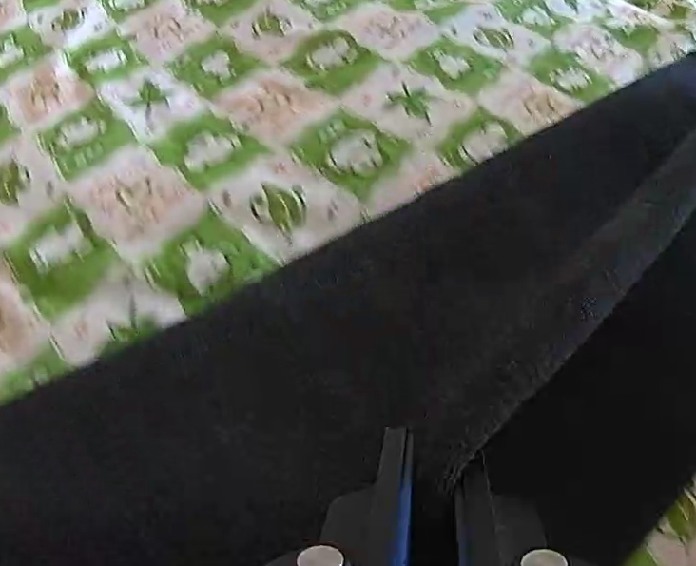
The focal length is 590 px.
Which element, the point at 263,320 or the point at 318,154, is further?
the point at 318,154

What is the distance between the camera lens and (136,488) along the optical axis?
15.7cm

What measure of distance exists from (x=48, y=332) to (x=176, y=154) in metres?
0.095

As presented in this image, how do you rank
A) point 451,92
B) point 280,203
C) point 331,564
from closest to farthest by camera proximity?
point 331,564, point 280,203, point 451,92

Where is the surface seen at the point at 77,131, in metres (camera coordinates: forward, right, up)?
(0.245, -0.127, 0.069)

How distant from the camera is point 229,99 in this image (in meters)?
0.268

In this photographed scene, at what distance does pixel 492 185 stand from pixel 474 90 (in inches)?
2.97

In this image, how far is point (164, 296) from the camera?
0.682 feet

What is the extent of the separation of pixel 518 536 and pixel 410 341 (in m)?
0.104

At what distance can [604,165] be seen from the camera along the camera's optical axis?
0.742ft

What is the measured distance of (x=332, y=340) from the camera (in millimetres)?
186

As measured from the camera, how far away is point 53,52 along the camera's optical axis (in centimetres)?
27.5

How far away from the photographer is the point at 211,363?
0.182 m

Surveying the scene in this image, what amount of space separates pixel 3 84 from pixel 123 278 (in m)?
0.150

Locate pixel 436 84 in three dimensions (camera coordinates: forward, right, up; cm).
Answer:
(27.4, 4.2, 9.8)

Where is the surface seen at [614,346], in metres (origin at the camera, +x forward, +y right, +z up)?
(0.198, 0.097, -0.023)

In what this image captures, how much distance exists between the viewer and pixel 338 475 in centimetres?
16.4

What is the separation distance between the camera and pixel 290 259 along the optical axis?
0.215m

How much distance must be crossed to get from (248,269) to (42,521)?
11.6 centimetres

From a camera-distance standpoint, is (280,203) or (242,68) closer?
(280,203)

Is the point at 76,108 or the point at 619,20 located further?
the point at 619,20

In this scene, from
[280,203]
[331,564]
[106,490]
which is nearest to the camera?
[331,564]

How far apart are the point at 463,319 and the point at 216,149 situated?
5.20 inches
